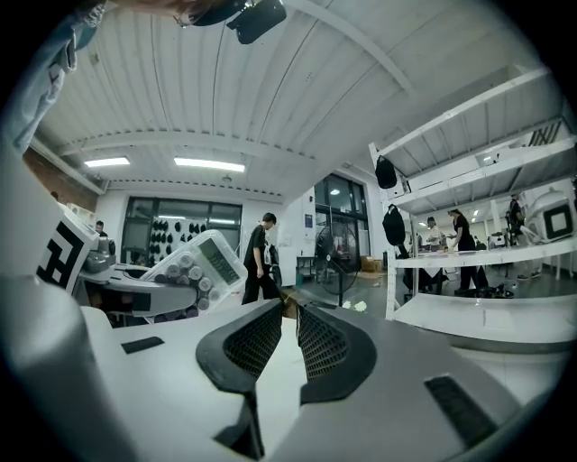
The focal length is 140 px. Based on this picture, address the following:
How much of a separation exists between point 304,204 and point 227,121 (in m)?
3.282

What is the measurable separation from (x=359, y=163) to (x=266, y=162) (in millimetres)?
4915

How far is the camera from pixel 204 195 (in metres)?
3.211

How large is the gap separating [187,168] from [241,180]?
1.244 m

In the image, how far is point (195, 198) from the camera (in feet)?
10.588

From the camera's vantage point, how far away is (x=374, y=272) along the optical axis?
4.624 metres

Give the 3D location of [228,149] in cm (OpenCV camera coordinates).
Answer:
(-94.2, -126.9, 178.2)

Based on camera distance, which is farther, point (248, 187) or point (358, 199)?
point (358, 199)

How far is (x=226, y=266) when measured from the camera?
171 mm

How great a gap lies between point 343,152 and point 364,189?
5.531m

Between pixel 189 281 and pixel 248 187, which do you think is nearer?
pixel 189 281

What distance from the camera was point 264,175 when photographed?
293.0 centimetres

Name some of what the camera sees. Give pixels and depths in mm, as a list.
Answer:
- calculator [194, 265]: 145 mm

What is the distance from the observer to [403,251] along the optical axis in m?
1.493

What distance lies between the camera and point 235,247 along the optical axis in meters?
3.610

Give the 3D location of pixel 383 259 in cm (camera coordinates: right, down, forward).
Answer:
(425.4, 121.6, 549.0)

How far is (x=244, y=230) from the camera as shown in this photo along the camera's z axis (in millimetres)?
3476
